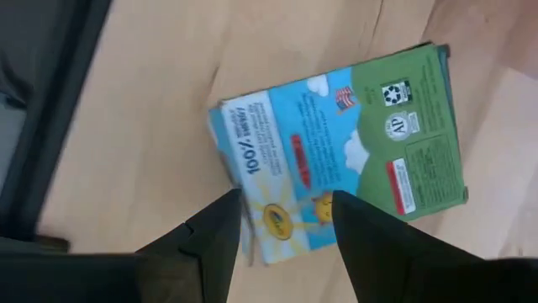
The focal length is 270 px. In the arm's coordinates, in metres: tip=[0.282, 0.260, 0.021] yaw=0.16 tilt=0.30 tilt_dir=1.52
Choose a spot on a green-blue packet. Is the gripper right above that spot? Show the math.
Green-blue packet: pixel (353, 143)
Where the gripper would land: (289, 196)
Offset right in the image ≈ 0.027 m
Offset up in the image ≈ 0.022 m
Image right, in the arm's axes = (cos(yaw), sin(yaw)) = (cos(0.16), sin(0.16)) = (0.987, 0.159)
Image up, in the arm's axes = (-sin(yaw), cos(yaw)) = (-0.159, 0.987)
Move = offset right × image right + offset up × image up = 0.027 × (0.987, 0.159) + 0.022 × (-0.159, 0.987) = (0.023, 0.026) m
New position = tip + move = (0.282, 0.260) + (0.023, 0.026) = (0.305, 0.286) m
Distance to move = √(0.023² + 0.026²) = 0.035 m
Lined up (within 0.02 m)? 0.035 ≥ 0.02, so no
